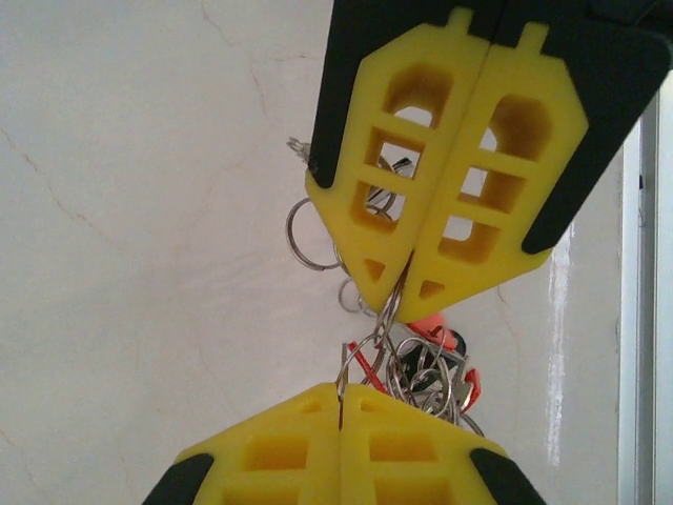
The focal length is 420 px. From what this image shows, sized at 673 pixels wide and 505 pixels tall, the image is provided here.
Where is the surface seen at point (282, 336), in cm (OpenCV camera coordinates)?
(-3.5, 5.3, 26.1)

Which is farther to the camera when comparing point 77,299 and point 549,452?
point 77,299

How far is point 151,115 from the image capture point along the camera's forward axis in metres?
0.283

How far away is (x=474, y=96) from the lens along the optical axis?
0.229 ft

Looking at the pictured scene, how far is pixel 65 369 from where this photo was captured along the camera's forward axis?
11.18 inches

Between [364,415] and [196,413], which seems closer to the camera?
[364,415]

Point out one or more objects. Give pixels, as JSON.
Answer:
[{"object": "thin silvery wire keyring", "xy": [385, 321]}]

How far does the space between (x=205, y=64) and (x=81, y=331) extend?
7.96 inches

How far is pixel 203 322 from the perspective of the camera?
270 millimetres

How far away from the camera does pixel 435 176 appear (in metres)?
0.079

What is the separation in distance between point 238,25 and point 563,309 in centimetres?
27.3

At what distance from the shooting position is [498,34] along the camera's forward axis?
6.4 cm

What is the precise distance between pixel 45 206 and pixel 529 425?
350 mm

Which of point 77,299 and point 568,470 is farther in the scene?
point 77,299

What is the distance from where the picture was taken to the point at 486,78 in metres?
0.068

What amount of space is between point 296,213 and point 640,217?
0.202m

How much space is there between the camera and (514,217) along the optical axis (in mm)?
79

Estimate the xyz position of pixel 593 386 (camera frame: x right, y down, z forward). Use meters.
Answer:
(0.146, 0.076, 0.232)
